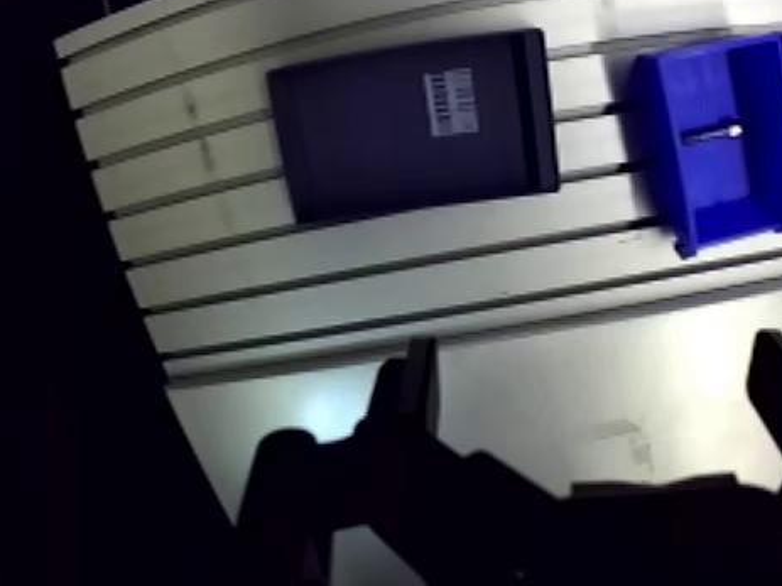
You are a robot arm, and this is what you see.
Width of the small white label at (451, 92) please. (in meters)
Maybe 0.04 m.
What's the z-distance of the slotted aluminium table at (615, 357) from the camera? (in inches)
22 in.
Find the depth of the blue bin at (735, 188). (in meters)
It's 0.52 m away.
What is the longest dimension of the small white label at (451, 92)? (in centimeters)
It comes to about 5 cm.
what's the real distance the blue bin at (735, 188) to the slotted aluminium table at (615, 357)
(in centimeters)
Somewhere around 18 cm.
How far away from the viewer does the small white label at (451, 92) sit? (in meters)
It's roughly 0.48 m from the lens.
